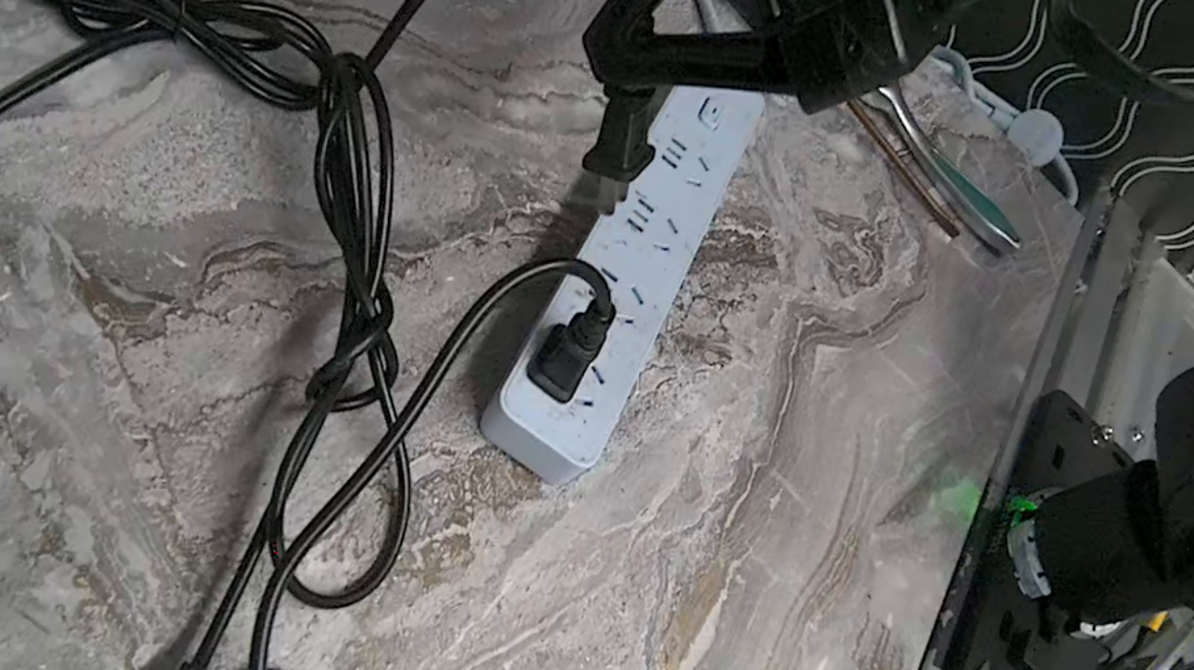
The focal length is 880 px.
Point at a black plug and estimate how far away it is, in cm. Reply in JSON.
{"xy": [571, 348], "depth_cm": 32.4}
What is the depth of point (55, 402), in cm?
28.0
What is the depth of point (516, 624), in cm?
32.0
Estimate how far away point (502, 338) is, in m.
0.36
